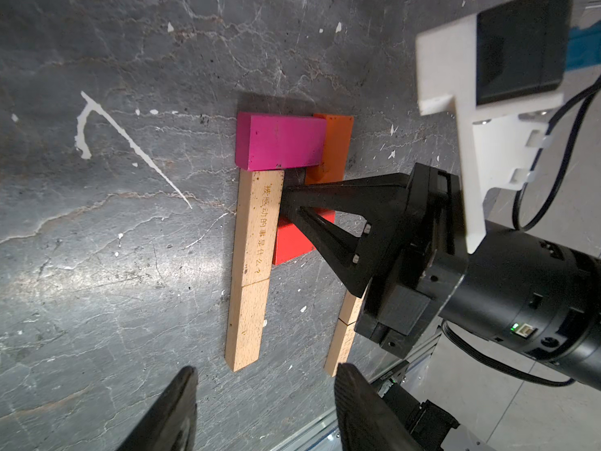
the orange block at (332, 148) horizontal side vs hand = right
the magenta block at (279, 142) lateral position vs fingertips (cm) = right: 0.7
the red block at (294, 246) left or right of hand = right
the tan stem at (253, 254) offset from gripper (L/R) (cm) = left: 1.0
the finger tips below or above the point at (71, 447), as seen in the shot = above
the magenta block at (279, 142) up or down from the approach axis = up
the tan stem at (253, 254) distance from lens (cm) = 18.1
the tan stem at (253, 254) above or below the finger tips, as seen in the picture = above
